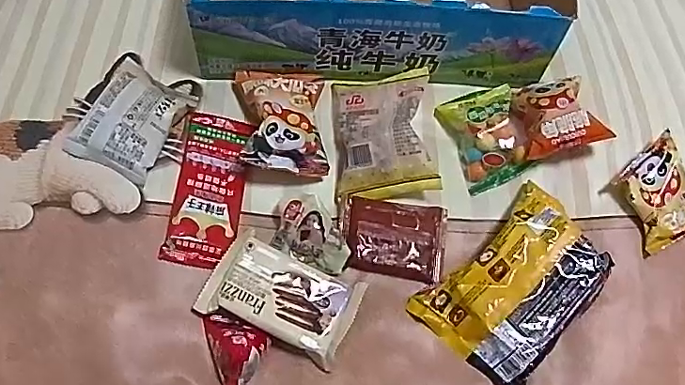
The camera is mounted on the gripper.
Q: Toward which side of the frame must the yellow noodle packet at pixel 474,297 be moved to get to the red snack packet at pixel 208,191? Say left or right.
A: left
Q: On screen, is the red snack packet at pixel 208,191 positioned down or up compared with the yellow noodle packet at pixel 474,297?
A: up
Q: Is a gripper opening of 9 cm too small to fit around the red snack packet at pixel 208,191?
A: no
